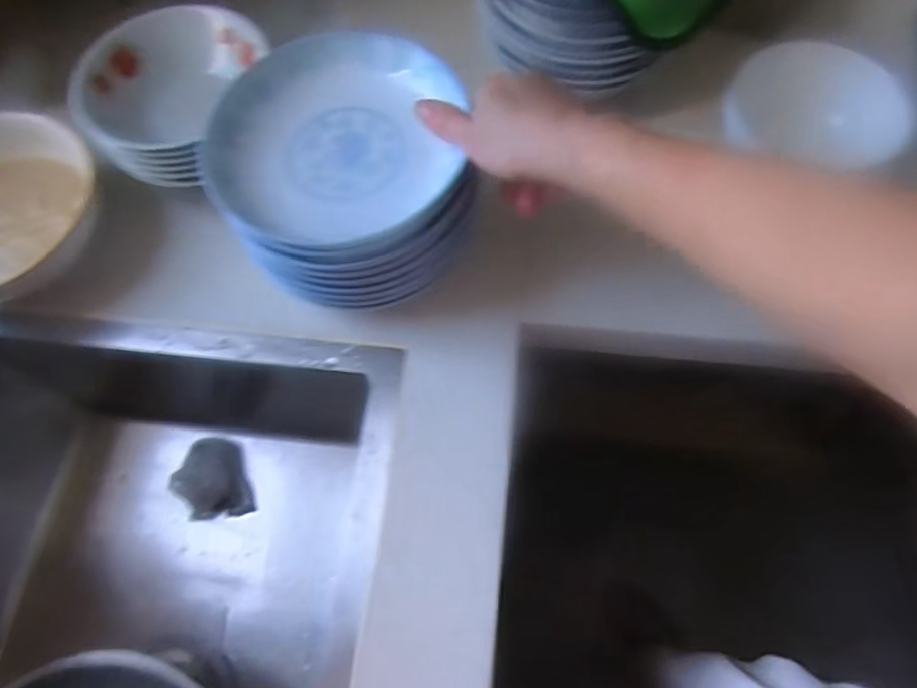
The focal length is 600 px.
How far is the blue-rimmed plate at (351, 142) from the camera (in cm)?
40.8
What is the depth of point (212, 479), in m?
0.582
